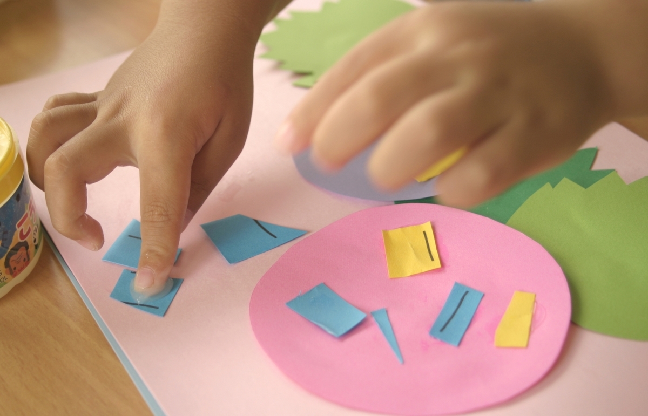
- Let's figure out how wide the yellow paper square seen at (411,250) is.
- approx. 1.7 cm
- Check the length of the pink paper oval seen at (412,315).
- approx. 9.8 cm
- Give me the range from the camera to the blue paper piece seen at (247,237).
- approx. 29.7 cm
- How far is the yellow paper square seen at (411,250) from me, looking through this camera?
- approx. 28.1 cm
